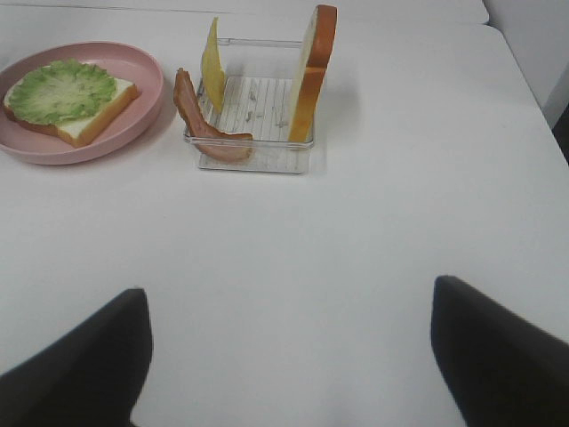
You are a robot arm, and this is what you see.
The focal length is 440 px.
Test item: indicate whether the bread @ <321, 31> is located left or right of the gripper.
Options: left | right
right
Test item: indicate whether the yellow cheese slice @ <212, 73> is located left or right of the gripper.
Options: right | left
left
how about the yellow cheese slice @ <212, 73>, up or down from the gripper axis in the gripper cam?
Options: up | down
up
How far must the jaws travel forward to reach the level of the yellow cheese slice @ <212, 73>?
Options: 115.4cm | 71.4cm | 44.1cm | 186.7cm
44.1cm
up or down, gripper frame, gripper line to the bread @ <321, 31>, how far
Options: 6.8cm up | 6.8cm down
6.8cm up
